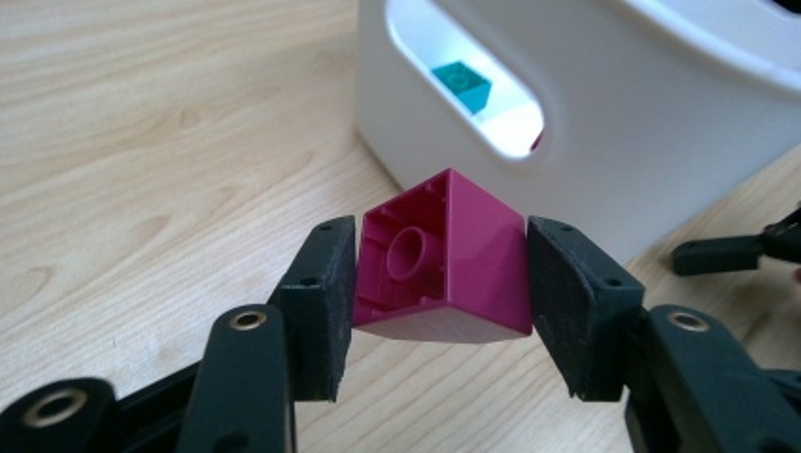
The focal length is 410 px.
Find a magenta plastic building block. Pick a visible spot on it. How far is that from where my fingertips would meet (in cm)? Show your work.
Where the fingertips would meet: at (435, 254), depth ≈ 11.4 cm
Magenta plastic building block: at (422, 274), depth ≈ 8.6 cm
Forward = object depth - fingertip depth = 8.6 - 11.4 = -2.8 cm
Right of the fingertips ≈ -0.5 cm
Down from the fingertips ≈ 0.3 cm
Total distance = sqrt(forward^2 + right^2 + down^2) = sqrt((-2.8)^2 + (-0.5)^2 + 0.3^2) = 2.9 cm
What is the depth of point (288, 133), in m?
0.245
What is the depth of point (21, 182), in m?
0.199
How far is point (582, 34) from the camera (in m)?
0.100
